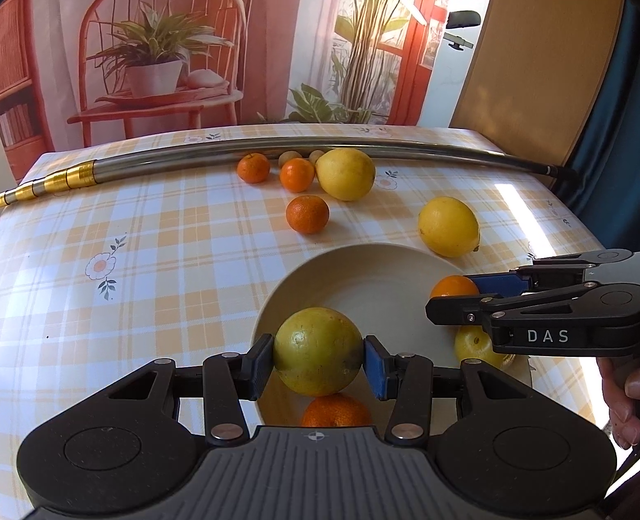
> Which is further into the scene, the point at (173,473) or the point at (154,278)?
point at (154,278)
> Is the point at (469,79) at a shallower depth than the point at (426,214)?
no
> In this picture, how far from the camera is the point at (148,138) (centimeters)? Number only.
38
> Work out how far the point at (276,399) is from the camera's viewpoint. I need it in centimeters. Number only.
16
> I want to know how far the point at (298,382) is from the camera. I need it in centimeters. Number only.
13
